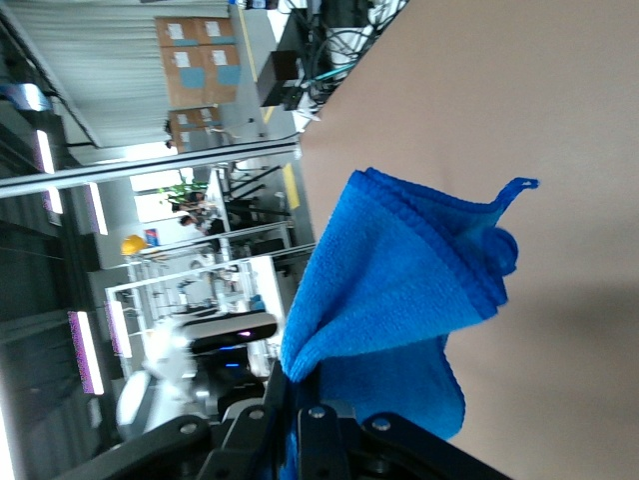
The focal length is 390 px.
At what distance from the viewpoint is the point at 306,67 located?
1007mm

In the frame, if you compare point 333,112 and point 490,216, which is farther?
point 333,112

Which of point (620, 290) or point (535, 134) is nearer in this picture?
point (620, 290)

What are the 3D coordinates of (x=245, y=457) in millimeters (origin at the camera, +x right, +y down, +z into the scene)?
(-18, 51, 90)

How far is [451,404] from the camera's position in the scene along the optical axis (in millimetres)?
166

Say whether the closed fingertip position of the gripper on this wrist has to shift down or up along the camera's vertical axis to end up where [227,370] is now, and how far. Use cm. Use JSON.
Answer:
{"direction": "down", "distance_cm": 3.7}

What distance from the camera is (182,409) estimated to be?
0.295 m

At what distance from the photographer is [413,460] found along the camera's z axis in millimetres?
94

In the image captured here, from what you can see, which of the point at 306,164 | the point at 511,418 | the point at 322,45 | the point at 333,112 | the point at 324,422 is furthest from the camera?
the point at 306,164

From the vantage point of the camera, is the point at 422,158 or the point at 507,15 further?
the point at 422,158

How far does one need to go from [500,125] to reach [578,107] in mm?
112

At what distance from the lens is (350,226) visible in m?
0.152

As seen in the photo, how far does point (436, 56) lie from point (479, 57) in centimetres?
9.8

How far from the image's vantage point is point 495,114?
534 mm

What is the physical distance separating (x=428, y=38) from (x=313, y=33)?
1.281ft

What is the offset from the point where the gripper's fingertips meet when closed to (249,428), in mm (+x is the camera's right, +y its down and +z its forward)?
(-10, -6, -54)

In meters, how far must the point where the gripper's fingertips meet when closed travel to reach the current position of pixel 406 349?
0.049

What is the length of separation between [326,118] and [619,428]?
90.5cm

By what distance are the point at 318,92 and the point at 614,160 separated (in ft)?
2.523

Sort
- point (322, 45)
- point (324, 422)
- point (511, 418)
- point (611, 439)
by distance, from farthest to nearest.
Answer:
point (322, 45) > point (511, 418) > point (611, 439) > point (324, 422)

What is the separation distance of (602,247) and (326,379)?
0.415 m

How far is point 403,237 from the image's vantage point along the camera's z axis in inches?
5.89

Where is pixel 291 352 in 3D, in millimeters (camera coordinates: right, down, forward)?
(-12, 43, 151)

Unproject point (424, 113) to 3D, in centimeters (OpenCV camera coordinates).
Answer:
(18.0, -22.4, 67.5)

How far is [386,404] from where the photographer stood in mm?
165

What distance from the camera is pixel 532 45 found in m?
0.460

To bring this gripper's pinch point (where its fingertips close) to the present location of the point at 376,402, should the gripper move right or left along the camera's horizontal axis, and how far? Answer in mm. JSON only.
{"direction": "right", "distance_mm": 34}
